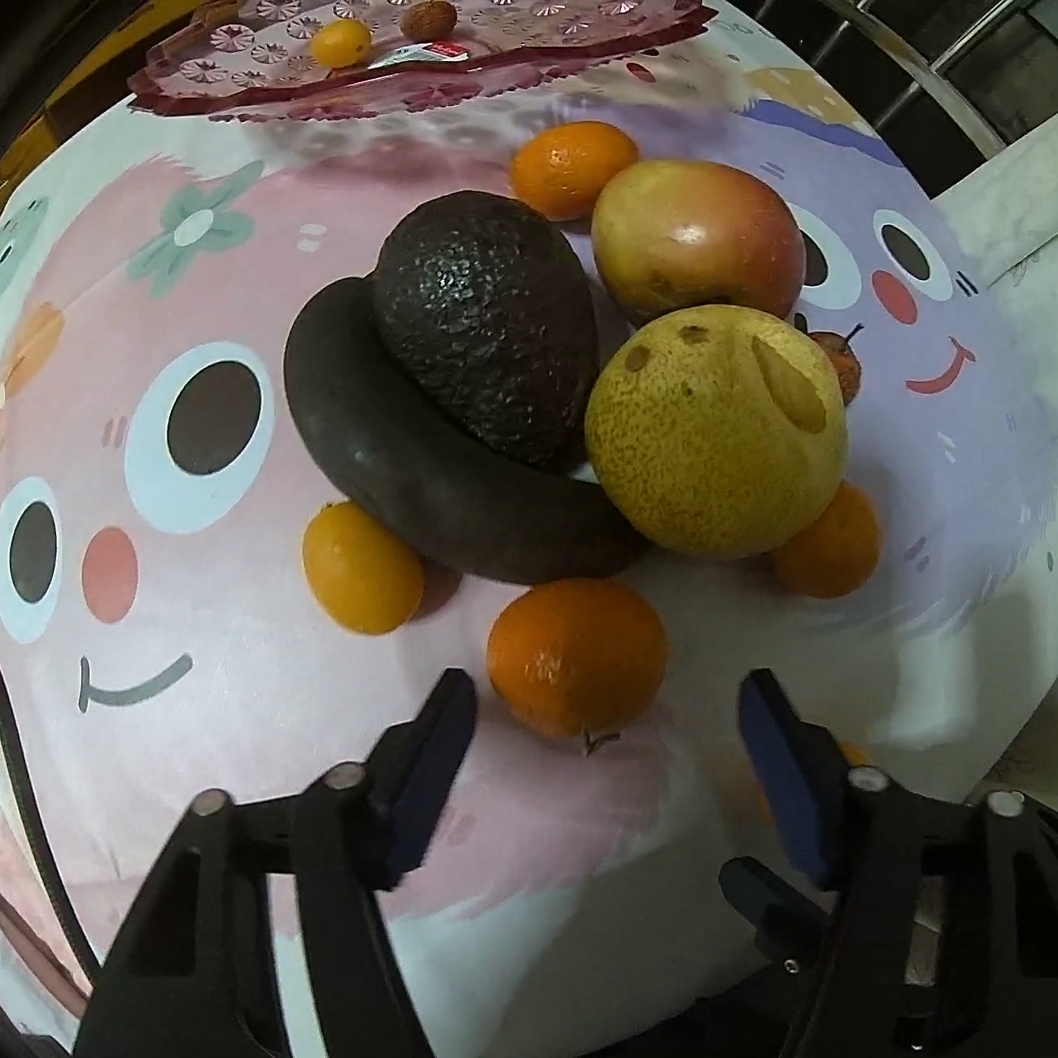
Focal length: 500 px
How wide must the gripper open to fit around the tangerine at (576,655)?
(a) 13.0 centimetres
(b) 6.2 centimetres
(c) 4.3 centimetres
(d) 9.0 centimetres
(c) 4.3 centimetres
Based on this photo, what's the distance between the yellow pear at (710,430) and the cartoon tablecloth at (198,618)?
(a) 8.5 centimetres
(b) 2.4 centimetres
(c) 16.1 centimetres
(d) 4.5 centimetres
(c) 16.1 centimetres
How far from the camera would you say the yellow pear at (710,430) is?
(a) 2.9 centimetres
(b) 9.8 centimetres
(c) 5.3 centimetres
(b) 9.8 centimetres
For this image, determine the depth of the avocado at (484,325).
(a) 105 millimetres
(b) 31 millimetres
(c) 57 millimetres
(a) 105 millimetres
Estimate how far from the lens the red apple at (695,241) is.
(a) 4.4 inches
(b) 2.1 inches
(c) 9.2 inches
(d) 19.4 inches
(a) 4.4 inches
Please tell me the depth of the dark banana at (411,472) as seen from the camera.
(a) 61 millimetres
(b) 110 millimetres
(b) 110 millimetres
